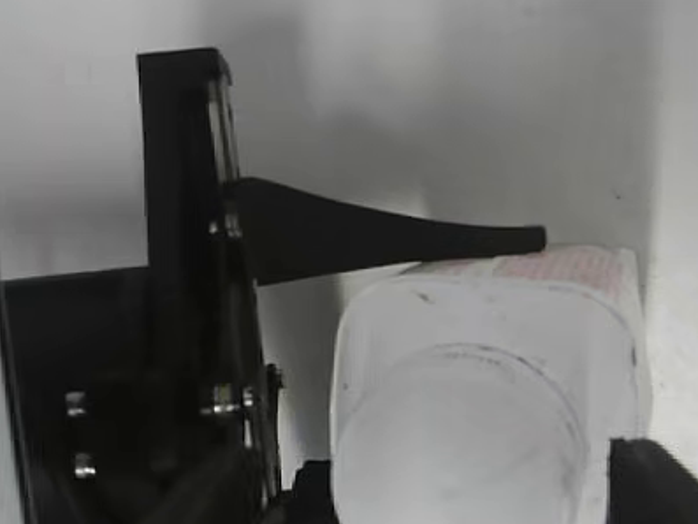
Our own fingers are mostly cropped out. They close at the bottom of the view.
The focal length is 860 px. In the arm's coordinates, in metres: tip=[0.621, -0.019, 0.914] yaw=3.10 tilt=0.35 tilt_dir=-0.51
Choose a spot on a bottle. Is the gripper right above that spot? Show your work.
Bottle: pixel (484, 340)
Going straight down, the gripper lands at: (439, 499)
Gap right in the image ≈ 0.000 m
Gap up in the image ≈ 0.017 m
Image right, in the arm's axes = (cos(yaw), sin(yaw)) = (cos(3.10), sin(3.10)) = (-0.999, 0.042)
Image up, in the arm's axes = (-sin(yaw), cos(yaw)) = (-0.042, -0.999)
Move = gap right · image right + gap up · image up = 0.000 · (-0.999, 0.042) + 0.017 · (-0.042, -0.999) = (-0.001, -0.017) m
Target = tip + move = (0.621, -0.019) + (-0.001, -0.017) = (0.620, -0.036) m
Length of the move = √((-0.001)² + (-0.017)²) = 0.017 m
Lined up (within 0.02 m)? 0.017 < 0.02, so yes
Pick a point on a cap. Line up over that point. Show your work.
Cap: pixel (461, 472)
Going straight down, the gripper lands at: (439, 499)
Gap right in the image ≈ 0.003 m
Gap up in the image ≈ 0.004 m
Image right, in the arm's axes = (cos(yaw), sin(yaw)) = (cos(3.10), sin(3.10)) = (-0.999, 0.042)
Image up, in the arm's axes = (-sin(yaw), cos(yaw)) = (-0.042, -0.999)
Move = gap right · image right + gap up · image up = 0.003 · (-0.999, 0.042) + 0.004 · (-0.042, -0.999) = (-0.003, -0.004) m
Target = tip + move = (0.621, -0.019) + (-0.003, -0.004) = (0.618, -0.023) m
Length of the move = √((-0.003)² + (-0.004)²) = 0.005 m
Lined up to begin with (within 0.02 m)? 0.005 < 0.02, so yes
